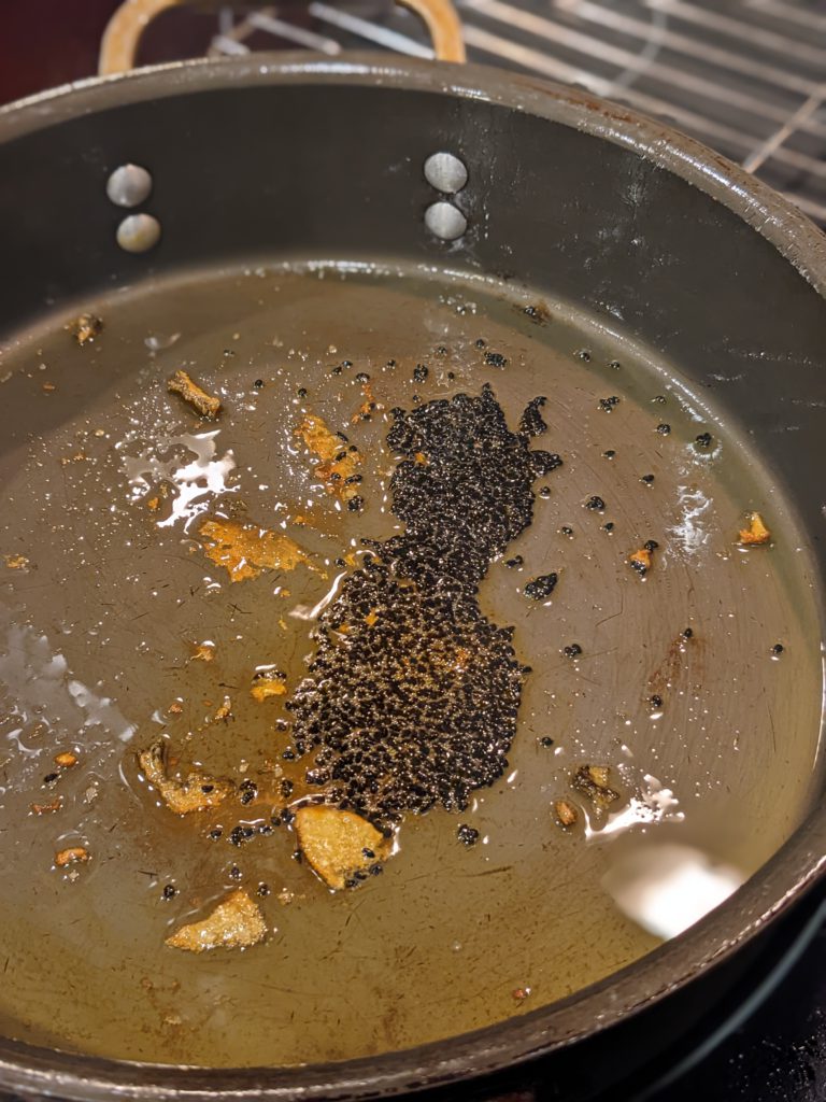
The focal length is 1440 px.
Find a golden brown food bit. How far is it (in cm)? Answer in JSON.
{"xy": [250, 549], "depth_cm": 32.7}
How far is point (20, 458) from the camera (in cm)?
34.3
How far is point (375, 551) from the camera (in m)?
0.33
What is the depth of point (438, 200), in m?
0.37
